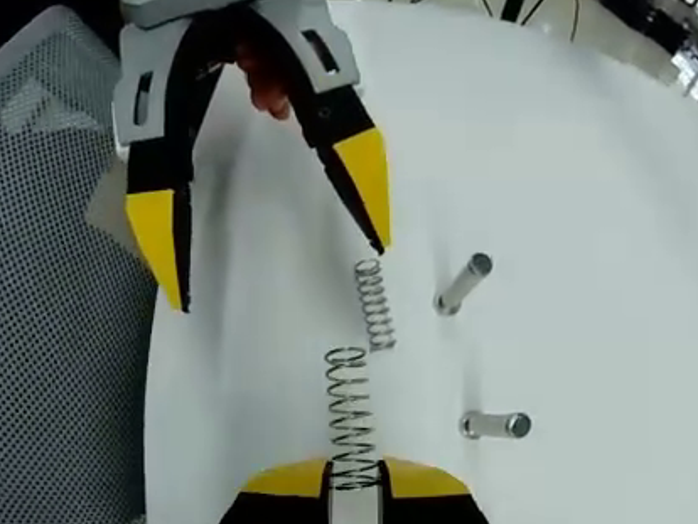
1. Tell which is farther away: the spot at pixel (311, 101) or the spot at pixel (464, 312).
spot at pixel (464, 312)
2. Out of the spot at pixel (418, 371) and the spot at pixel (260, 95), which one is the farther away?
spot at pixel (418, 371)
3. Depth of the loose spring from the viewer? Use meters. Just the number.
0.21
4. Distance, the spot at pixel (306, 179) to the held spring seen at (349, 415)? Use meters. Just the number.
0.16
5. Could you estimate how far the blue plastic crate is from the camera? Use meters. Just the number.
Not in view.
